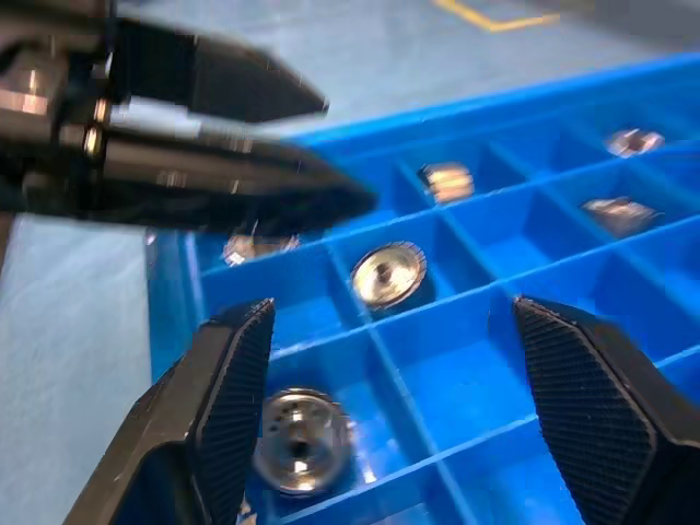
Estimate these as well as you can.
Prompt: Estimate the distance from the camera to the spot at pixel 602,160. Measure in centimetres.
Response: 24 centimetres

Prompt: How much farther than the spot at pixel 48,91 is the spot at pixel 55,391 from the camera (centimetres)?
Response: 10 centimetres

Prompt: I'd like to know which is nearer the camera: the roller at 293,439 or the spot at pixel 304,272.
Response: the roller at 293,439

